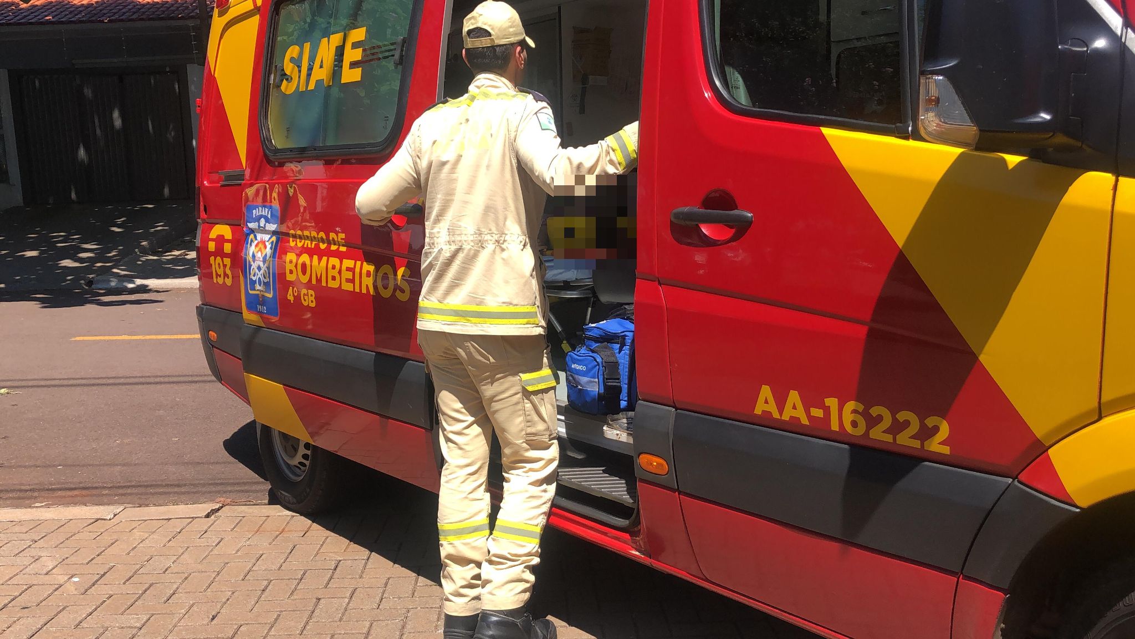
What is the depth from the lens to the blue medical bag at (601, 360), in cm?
331.4
